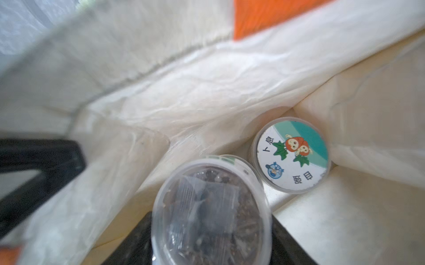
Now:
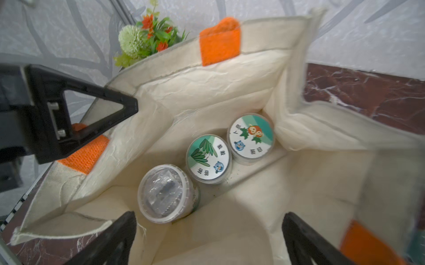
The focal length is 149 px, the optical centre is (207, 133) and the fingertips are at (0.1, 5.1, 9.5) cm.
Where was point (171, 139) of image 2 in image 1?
[169, 167]
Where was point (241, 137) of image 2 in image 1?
[275, 157]
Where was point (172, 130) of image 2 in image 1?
[169, 155]
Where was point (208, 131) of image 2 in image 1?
[222, 146]
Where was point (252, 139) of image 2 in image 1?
[294, 159]
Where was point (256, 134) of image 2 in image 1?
[300, 151]
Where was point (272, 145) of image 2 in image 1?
[328, 167]
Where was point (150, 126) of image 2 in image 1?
[126, 173]
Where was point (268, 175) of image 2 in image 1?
[313, 204]
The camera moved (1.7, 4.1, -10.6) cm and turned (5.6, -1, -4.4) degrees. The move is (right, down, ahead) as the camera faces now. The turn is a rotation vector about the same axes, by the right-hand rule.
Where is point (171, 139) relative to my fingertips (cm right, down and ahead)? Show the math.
Same point in image 1: (169, 167)
Lens distortion: small
Without the rotation = (169, 167) rotated by (-5.6, 1, 4.4) degrees = (168, 179)
Parallax in y = 179 - 139 = 40 px
Pixels from centre = 179 - 133 = 46 px
Depth = (focal length * move down - pixels from centre * move ahead) / parallax = (149 * 4.1 - 46 * (-10.6)) / 40 = (610.9 - (-487.6)) / 40 = 1098.5 / 40 = 27.5 cm
Right of the camera = (x - centre x) * depth / focal length = (171 - 207) * 27.5 / 149 = -6.6 cm
Down from the camera = (y - centre y) * depth / focal length = (139 - 133) * 27.5 / 149 = 1.1 cm
Offset = (right, down, depth) - fingertips = (-6.6, 1.1, 27.5) - (0.1, 5.1, 9.5) = (-6.7, -4.0, 18.0) cm
Between the fingers? no
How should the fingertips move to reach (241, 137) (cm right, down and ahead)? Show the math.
Same point in image 1: (275, 157)
Lens distortion: small
Without the rotation = (275, 157) rotated by (-5.6, 1, 4.4) degrees = (277, 178)
Parallax in y = 178 - 137 = 41 px
Pixels from centre = 178 - 133 = 45 px
Depth = (focal length * move down - pixels from centre * move ahead) / parallax = (149 * 4.1 - 45 * (-10.6)) / 41 = (610.9 - (-477)) / 41 = 1087.9 / 41 = 26.5 cm
Right of the camera = (x - centre x) * depth / focal length = (241 - 207) * 26.5 / 149 = 6.0 cm
Down from the camera = (y - centre y) * depth / focal length = (137 - 133) * 26.5 / 149 = 0.7 cm
Offset = (right, down, depth) - fingertips = (6.0, 0.7, 26.5) - (0.1, 5.1, 9.5) = (5.9, -4.4, 17.0) cm
Between the fingers? no
